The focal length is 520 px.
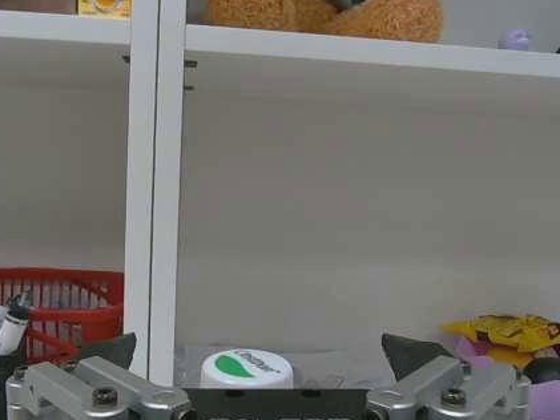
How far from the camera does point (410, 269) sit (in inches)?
26.42

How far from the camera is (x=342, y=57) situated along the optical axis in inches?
15.37

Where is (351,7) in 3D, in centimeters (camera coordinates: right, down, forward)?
(6.8, -19.6, 51.5)

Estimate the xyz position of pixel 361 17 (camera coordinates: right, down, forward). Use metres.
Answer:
(0.068, -0.163, 0.453)

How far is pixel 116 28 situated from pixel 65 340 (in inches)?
10.36

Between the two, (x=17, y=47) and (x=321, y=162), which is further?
(x=321, y=162)

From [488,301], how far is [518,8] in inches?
14.46

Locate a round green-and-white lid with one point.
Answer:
(246,368)

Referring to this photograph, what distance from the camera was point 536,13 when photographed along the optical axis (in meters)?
0.673

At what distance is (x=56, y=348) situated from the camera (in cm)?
42.6

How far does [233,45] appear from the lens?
375 mm

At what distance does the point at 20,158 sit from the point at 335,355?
1.450 ft

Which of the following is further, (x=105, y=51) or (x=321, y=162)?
(x=321, y=162)

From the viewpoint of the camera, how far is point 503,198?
0.684m

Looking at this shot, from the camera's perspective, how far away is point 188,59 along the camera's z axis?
15.78 inches

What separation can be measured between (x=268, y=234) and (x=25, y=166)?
293mm

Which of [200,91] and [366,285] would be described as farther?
[366,285]

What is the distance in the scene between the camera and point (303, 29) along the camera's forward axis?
1.595ft
